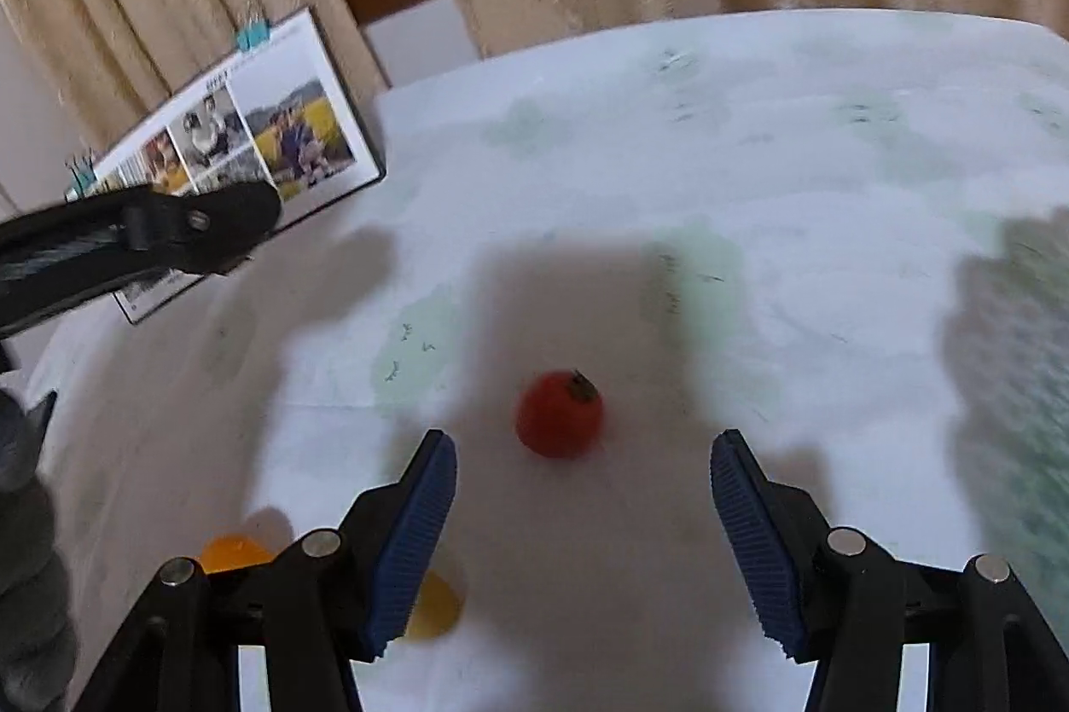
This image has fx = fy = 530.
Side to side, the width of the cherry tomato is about 2.8 centimetres.
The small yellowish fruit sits 13.0 centimetres from the camera.
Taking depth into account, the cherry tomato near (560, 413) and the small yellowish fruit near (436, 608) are 7.1 centimetres apart.
